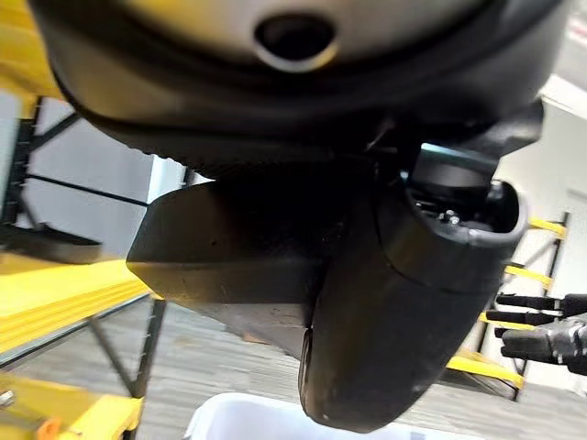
1. what is distance between the spot at pixel column 377, row 291 and the spot at pixel column 371, row 316
I need it in metres.
0.008
2. I want to know how far the spot at pixel column 462, row 188 is from the spot at pixel column 38, row 120. I need it in metres.
1.114
3. For the spot at pixel column 426, row 140 and the spot at pixel column 348, row 359, whose distance to the camera is larger?
spot at pixel column 348, row 359
